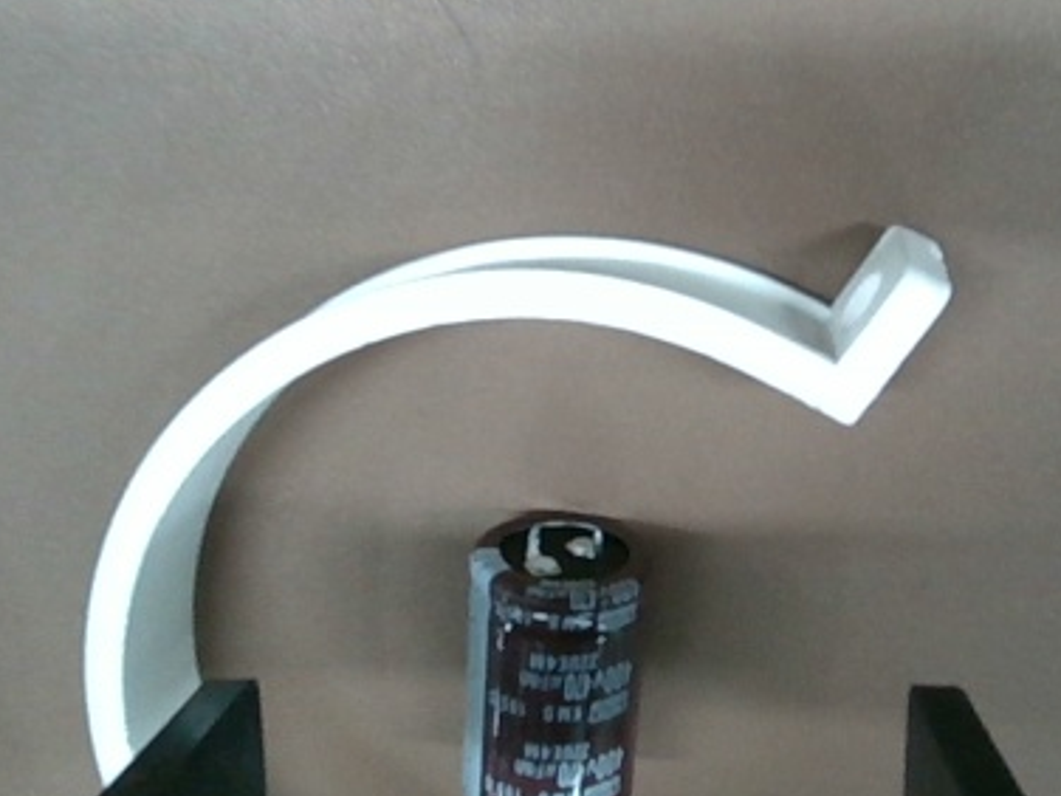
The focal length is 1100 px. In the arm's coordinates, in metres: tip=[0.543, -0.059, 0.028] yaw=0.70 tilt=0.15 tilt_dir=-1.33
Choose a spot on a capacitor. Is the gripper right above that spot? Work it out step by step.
Capacitor: at (560, 676)
Going straight down, the gripper lands at: (590, 713)
Gap right in the picture ≈ -0.005 m
Gap up in the picture ≈ 0.007 m
Picture right, in the arm's axes = (cos(yaw), sin(yaw)) = (cos(0.70), sin(0.70)) = (0.765, 0.644)
Picture up, in the arm's axes = (-sin(yaw), cos(yaw)) = (-0.644, 0.765)
Move = gap right · picture right + gap up · picture up = -0.005 · (0.765, 0.644) + 0.007 · (-0.644, 0.765) = (-0.008, 0.002) m
Goal = tip + move = (0.543, -0.059) + (-0.008, 0.002) = (0.535, -0.057) m
Distance to move = √((-0.008)² + 0.002²) = 0.008 m
Lined up (within 0.02 m)? 0.008 < 0.02, so yes
